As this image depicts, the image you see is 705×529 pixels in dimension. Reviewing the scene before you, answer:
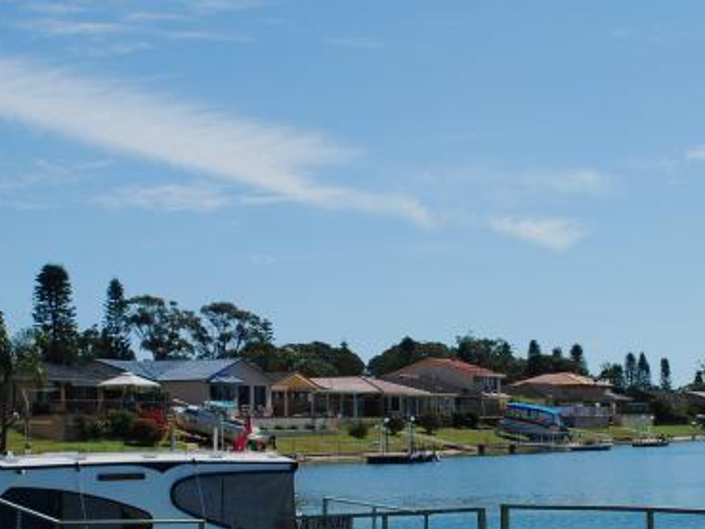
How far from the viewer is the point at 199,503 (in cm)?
2068

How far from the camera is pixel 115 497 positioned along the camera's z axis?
20.6m

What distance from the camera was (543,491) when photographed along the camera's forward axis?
216ft

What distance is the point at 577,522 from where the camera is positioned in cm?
4564

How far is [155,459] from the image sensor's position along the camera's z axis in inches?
817

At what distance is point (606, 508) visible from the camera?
46.8 feet

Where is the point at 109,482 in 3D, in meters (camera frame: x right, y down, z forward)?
(-3.44, 3.09, 20.57)

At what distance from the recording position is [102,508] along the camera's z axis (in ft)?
67.4

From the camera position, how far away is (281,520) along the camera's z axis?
21159mm

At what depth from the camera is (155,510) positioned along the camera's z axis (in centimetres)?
2062

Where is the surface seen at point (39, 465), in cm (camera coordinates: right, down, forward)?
(-438, 281, 2036)
